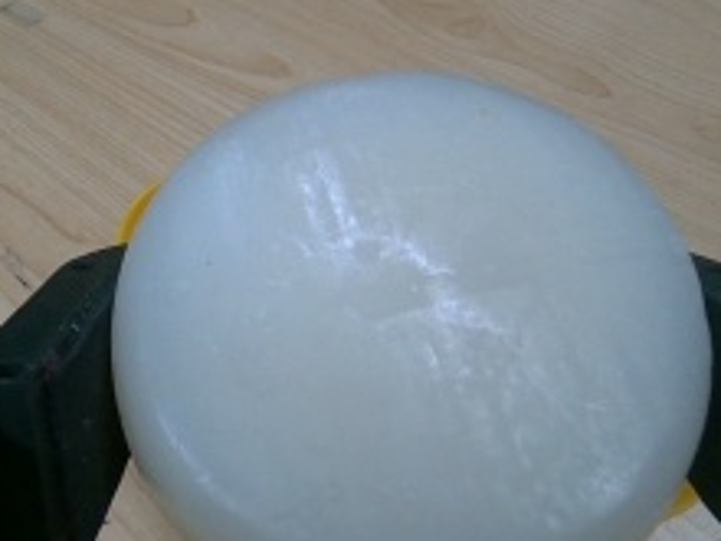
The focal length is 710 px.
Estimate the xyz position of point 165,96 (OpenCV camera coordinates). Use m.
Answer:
(-0.070, -0.063, 0.254)

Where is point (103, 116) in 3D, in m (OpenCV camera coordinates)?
(-0.092, -0.055, 0.250)

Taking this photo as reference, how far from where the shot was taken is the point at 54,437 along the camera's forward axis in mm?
68

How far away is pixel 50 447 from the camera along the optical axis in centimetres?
6.8

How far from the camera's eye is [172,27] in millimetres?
274

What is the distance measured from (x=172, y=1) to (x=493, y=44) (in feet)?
0.421

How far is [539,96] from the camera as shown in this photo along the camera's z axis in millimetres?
247

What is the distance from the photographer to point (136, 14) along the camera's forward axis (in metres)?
0.279

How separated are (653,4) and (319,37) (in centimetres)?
12.6

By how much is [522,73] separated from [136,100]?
13.9 cm

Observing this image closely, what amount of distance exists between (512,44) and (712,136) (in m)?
0.075

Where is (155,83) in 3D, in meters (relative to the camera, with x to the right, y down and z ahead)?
(-0.075, -0.068, 0.257)

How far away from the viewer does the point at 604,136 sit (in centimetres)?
23.7

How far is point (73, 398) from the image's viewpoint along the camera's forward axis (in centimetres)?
7.2

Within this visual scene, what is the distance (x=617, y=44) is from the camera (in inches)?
10.24

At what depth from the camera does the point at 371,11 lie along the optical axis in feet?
0.900

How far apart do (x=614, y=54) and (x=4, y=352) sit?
0.794ft
